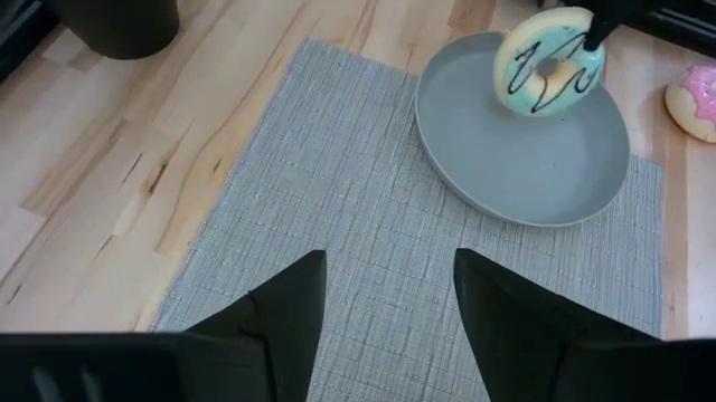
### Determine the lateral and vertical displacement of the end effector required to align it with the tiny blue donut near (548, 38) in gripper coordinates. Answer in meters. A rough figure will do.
Move the gripper 0.13 m to the right and 0.08 m up.

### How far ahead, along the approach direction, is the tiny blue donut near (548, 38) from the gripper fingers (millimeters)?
195 mm more.

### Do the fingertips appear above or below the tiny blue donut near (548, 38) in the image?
In the image, the fingertips are below the tiny blue donut near (548, 38).

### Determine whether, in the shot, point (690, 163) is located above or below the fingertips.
In the shot, point (690, 163) is above the fingertips.

